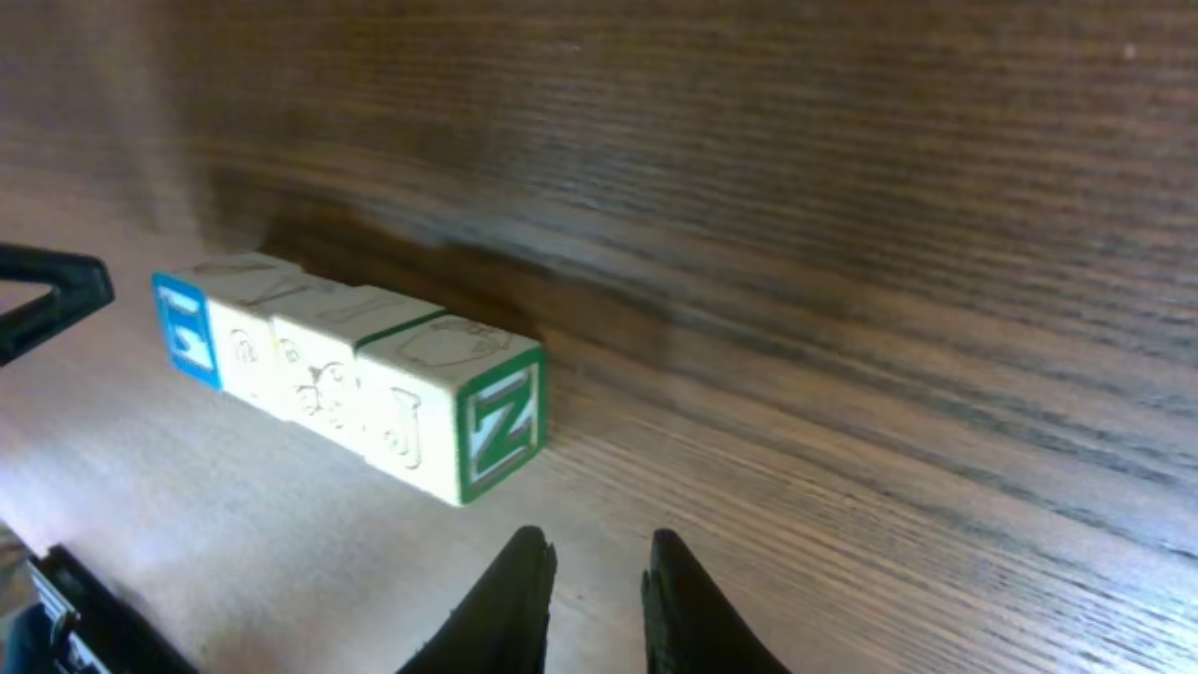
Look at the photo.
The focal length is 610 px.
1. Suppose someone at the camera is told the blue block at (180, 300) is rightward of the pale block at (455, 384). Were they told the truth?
no
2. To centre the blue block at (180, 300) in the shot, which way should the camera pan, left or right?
left
